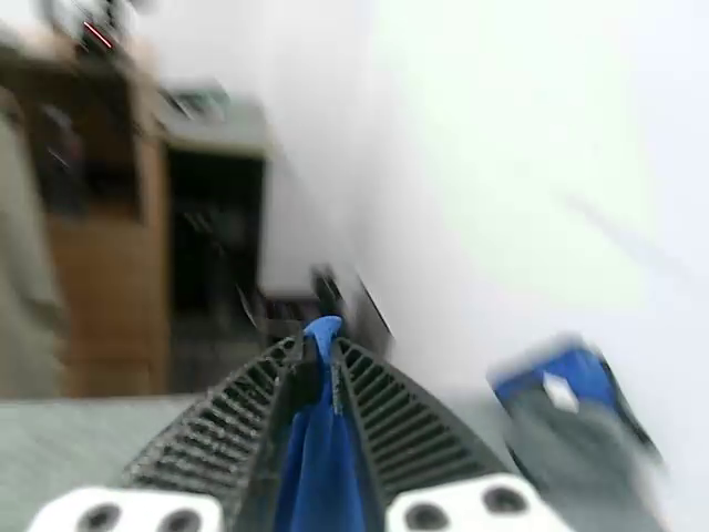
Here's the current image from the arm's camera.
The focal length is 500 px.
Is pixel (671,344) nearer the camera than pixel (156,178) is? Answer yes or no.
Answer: yes
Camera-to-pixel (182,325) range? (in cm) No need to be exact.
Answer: about 159 cm
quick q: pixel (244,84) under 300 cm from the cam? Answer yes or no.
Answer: yes
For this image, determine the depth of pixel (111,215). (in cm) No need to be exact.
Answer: about 103 cm
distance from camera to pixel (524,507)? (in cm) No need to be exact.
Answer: about 8 cm
